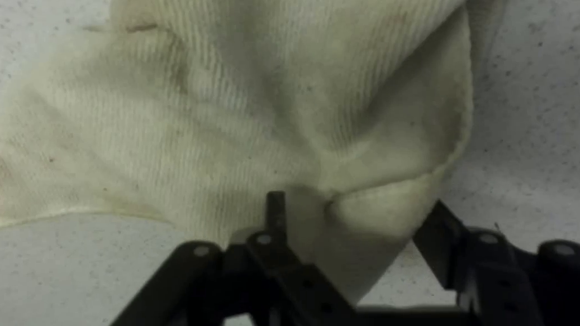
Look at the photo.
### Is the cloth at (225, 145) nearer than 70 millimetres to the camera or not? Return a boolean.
false

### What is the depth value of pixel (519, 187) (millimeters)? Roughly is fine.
192 millimetres

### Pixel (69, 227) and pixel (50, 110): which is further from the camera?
pixel (69, 227)

